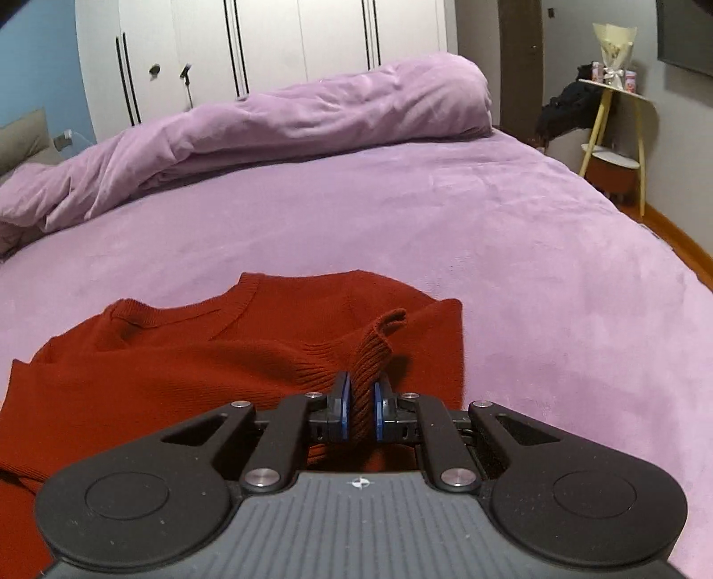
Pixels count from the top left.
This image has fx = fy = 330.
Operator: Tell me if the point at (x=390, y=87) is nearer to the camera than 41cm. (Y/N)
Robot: N
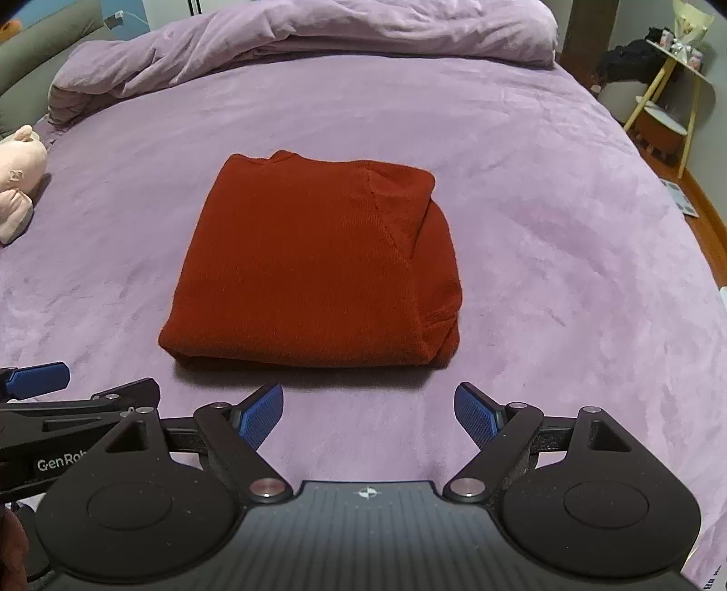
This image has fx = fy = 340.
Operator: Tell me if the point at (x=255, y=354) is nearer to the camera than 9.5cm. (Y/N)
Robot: N
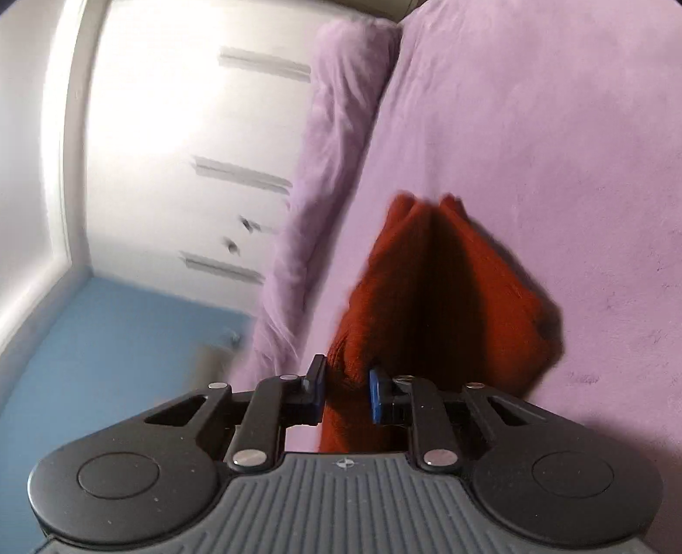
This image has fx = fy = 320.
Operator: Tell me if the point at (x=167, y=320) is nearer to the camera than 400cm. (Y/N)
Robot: Y
